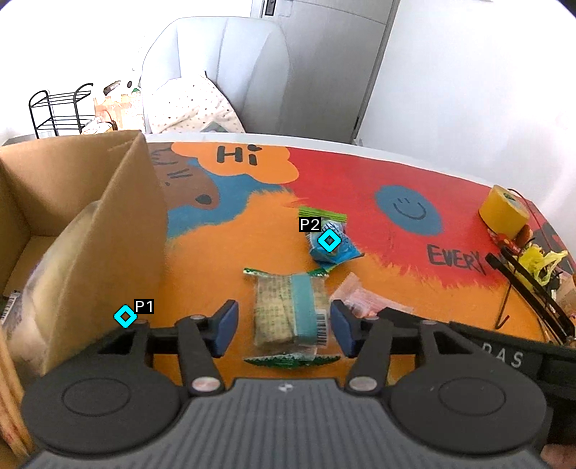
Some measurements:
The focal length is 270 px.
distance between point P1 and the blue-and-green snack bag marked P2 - 16 centimetres.
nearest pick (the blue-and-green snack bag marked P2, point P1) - Point P1.
